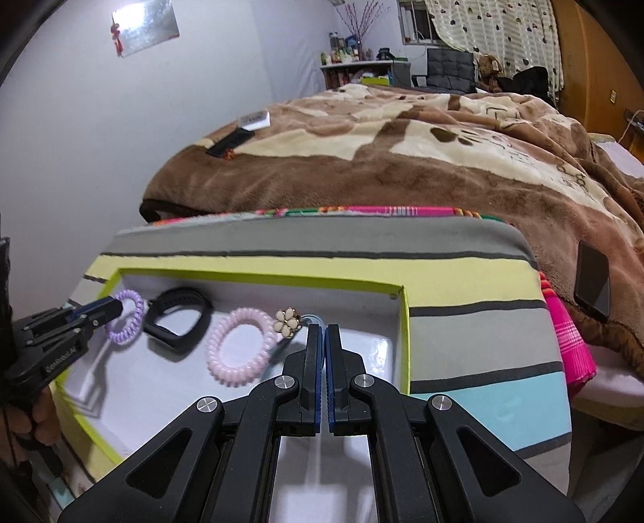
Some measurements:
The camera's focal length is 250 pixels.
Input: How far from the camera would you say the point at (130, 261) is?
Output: 0.264 m
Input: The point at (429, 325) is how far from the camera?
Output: 0.145 m
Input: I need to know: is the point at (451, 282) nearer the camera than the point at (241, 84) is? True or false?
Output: True
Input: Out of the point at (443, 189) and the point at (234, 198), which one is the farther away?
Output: The point at (234, 198)
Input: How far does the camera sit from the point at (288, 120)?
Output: 0.740 m
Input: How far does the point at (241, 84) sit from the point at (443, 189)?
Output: 1.680 m
